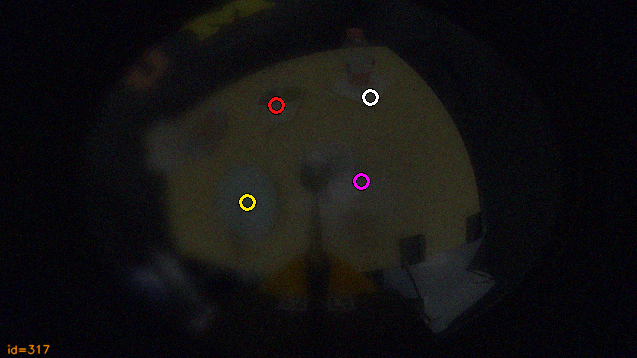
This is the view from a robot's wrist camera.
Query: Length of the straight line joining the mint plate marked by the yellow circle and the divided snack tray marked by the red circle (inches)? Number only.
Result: 12.6
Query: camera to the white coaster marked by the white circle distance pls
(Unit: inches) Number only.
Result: 13.8
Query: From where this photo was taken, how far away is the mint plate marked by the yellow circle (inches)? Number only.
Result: 14.8
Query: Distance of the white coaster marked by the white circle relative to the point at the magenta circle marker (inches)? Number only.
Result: 10.1
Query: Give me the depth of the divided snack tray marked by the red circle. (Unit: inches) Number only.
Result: 15.5
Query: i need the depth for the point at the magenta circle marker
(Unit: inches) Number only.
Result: 13.0
